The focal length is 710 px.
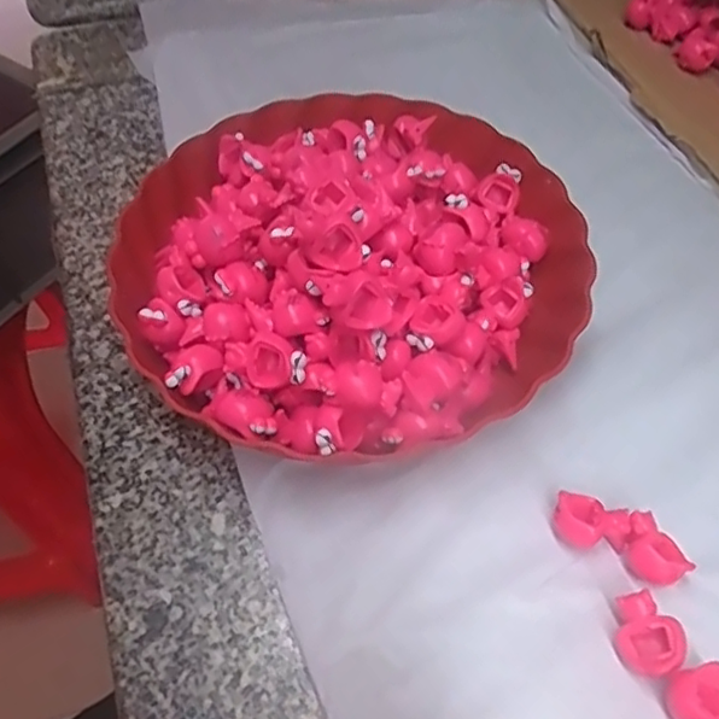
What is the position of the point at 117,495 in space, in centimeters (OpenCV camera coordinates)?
(-11.9, 6.7, 35.0)

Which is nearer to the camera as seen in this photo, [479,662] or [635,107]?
[479,662]

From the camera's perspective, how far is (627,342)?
38.5 centimetres

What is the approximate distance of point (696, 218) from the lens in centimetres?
45.2

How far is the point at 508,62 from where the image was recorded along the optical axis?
0.528 metres

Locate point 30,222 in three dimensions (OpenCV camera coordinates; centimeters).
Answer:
(-31.1, -13.0, 67.2)

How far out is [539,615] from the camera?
306 millimetres

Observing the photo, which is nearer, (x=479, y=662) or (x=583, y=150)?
(x=479, y=662)

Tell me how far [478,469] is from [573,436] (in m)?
0.053

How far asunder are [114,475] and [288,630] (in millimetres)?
118

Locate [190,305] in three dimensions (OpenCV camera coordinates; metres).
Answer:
(-0.083, -0.026, 0.346)

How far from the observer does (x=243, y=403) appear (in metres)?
0.317

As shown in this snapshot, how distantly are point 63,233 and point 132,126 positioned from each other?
105mm

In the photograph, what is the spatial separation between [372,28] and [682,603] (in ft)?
1.522

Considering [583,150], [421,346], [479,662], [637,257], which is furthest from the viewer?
[583,150]

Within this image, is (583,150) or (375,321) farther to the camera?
(583,150)

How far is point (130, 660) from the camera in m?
0.307

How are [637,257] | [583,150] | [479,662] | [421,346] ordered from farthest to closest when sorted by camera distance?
1. [583,150]
2. [637,257]
3. [421,346]
4. [479,662]

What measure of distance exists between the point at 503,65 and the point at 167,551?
0.413 m

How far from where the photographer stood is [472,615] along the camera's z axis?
0.307 m

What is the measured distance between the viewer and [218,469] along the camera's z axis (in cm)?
35.8

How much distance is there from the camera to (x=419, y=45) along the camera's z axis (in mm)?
542

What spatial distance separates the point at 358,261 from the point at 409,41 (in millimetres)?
306
